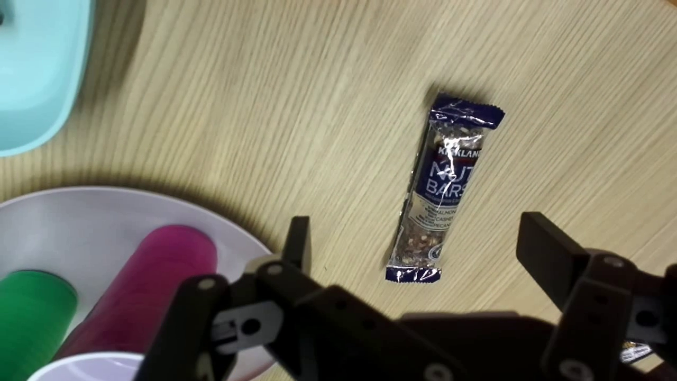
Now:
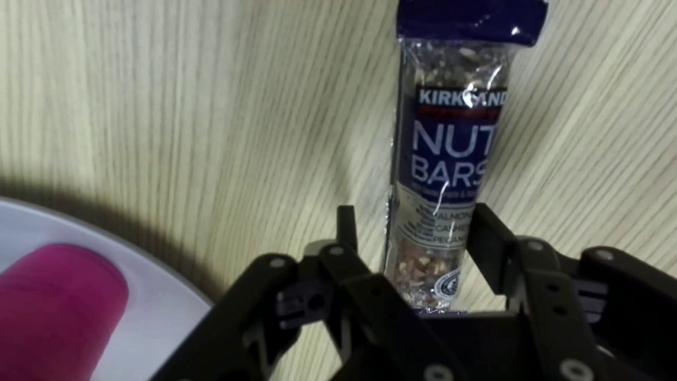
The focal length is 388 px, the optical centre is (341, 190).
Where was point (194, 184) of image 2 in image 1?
[286, 188]
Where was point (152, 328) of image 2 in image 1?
hidden
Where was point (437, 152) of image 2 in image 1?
[443, 178]
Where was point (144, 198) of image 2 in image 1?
[248, 195]
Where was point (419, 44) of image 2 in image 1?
[440, 123]
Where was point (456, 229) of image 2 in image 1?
[446, 219]
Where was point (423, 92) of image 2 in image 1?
[440, 148]
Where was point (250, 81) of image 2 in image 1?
[338, 131]
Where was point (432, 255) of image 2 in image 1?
[429, 234]
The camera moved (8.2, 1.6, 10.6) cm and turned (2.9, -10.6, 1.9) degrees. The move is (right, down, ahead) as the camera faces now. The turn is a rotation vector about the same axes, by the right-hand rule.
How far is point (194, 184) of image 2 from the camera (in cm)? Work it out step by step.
Match in image 1: (286, 188)
Lens distortion: small
Corrected for the turn = (286, 188) rotated by (-2.9, 10.6, -1.9) degrees = (358, 208)
Shift in x = 358 - 194 = 164 px
Pixels from centre = 358 - 341 = 17 px
Depth = (focal length * move right - pixels from centre * move ahead) / shift = (388 * 8.2 - 17 * 10.6) / 164 = (3181.6 - 180.2) / 164 = 3001.4 / 164 = 18.3 cm
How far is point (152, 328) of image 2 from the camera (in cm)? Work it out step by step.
Match in image 1: hidden, so can't triangulate
Depth by eye ~ 23.8 cm
